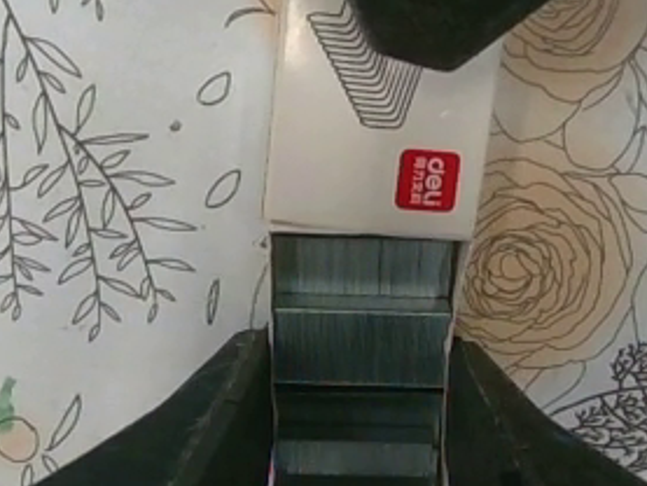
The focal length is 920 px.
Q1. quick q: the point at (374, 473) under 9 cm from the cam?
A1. No.

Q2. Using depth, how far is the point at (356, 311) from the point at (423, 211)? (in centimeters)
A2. roughly 1.8 cm

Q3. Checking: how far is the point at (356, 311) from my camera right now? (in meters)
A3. Looks like 0.134 m.

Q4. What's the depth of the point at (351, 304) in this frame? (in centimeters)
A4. About 13.5 cm.

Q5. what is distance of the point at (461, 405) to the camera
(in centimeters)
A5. About 12.1 cm.

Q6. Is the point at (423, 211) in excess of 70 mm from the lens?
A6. Yes.

